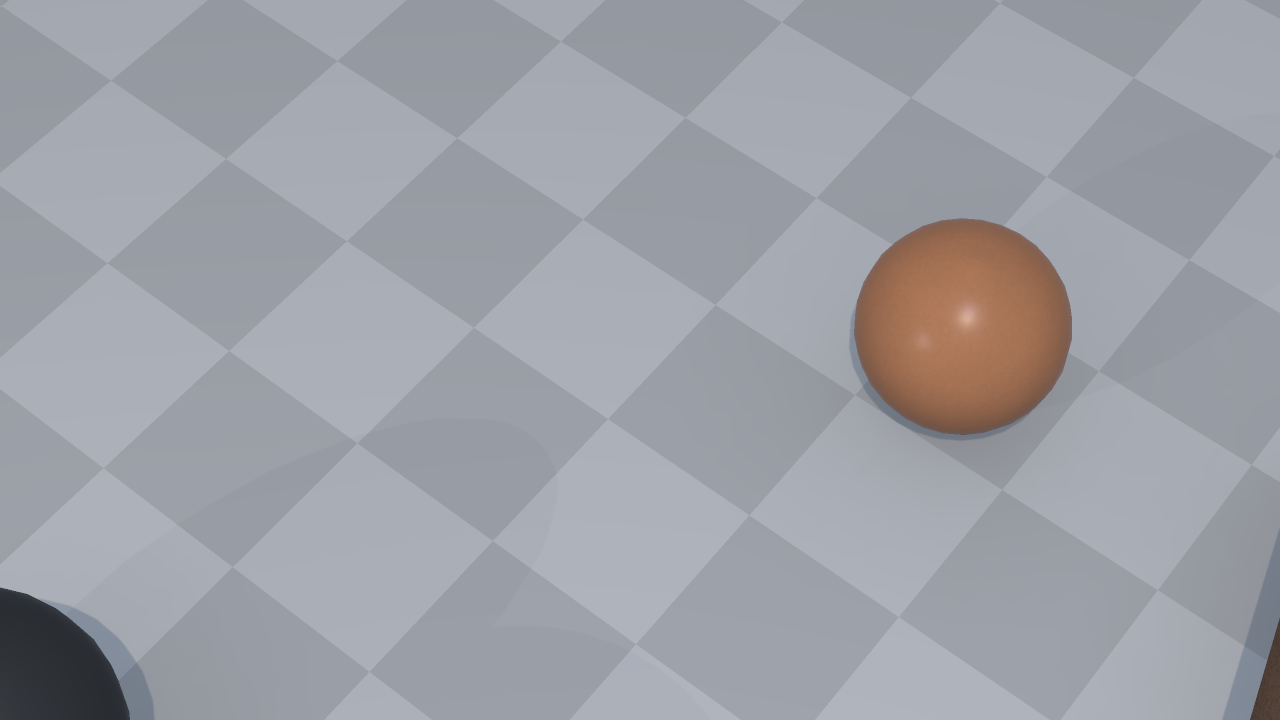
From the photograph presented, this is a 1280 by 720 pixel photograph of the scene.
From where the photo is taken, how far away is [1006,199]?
1.608ft

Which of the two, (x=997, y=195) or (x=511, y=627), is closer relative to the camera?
(x=511, y=627)

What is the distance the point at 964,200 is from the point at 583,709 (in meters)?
0.145

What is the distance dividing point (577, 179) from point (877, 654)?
129 millimetres

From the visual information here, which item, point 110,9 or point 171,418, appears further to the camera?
point 110,9

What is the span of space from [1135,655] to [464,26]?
209 millimetres

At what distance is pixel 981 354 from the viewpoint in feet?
1.395

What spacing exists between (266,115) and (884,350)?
0.157 meters

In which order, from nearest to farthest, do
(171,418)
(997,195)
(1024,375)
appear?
(1024,375)
(171,418)
(997,195)

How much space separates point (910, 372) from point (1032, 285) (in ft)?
0.094

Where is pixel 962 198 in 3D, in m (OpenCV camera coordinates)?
(0.070, -0.035, 0.490)

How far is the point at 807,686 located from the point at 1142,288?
119 millimetres

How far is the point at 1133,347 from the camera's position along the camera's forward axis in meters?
0.469

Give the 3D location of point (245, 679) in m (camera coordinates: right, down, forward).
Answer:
(-0.075, 0.061, 0.428)

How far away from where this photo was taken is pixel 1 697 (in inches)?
14.46

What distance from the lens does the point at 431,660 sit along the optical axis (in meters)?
0.430

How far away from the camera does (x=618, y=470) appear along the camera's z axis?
0.453 meters

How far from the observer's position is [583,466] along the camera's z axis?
453 millimetres

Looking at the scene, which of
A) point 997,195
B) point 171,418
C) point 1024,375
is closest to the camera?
point 1024,375

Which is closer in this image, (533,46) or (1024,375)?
(1024,375)

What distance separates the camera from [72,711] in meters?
0.375

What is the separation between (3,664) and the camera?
370mm

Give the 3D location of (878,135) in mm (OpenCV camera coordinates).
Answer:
(53, -50, 500)
